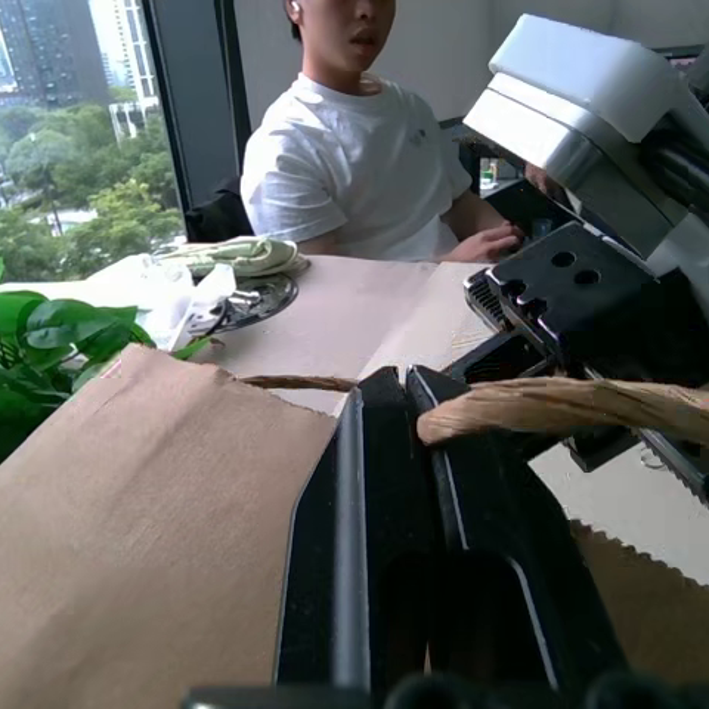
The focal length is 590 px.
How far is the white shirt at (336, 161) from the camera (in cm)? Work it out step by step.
Physical span ≈ 36.7 cm
Edge pixels: (248, 142), (466, 190)
Apparent span = sqrt((466 - 248)^2 + (190 - 142)^2) = 223 px
Depth = focal length * physical span / apparent span = 590 * 36.7 / 223 = 97.1 cm
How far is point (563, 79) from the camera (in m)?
0.103
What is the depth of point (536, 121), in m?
0.108
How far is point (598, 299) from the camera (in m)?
0.131
